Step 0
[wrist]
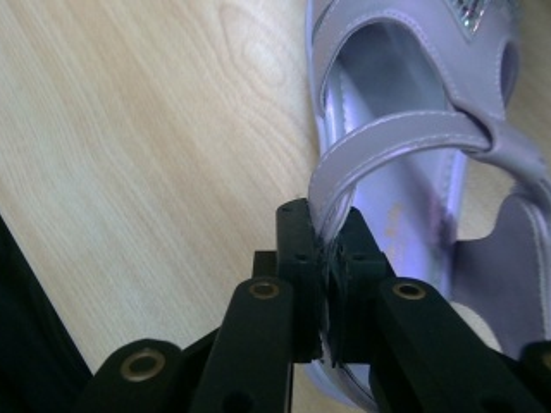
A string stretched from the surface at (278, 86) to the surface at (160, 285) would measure 10 centimetres.
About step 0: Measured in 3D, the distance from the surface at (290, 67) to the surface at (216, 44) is 4 centimetres.
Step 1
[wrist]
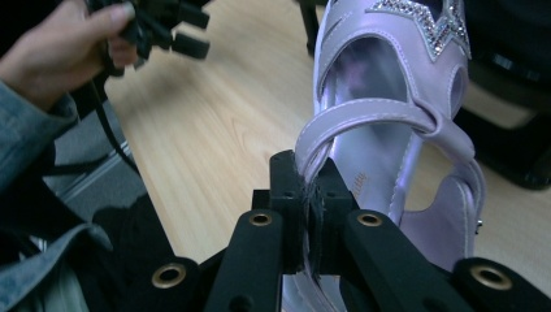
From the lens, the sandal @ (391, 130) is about 12 centimetres away.
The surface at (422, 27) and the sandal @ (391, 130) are 4 centimetres apart.
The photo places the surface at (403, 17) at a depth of 11 centimetres.
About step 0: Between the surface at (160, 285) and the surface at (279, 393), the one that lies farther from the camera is the surface at (160, 285).
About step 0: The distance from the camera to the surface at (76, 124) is 17 centimetres.
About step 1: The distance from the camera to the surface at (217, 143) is 32 centimetres.
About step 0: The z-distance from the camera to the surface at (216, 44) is 17 centimetres.
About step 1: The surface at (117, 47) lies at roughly 34 centimetres from the camera.
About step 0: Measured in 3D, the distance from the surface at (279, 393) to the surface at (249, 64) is 14 centimetres.
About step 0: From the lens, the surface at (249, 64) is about 16 centimetres away.
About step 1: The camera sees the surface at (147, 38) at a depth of 30 centimetres.
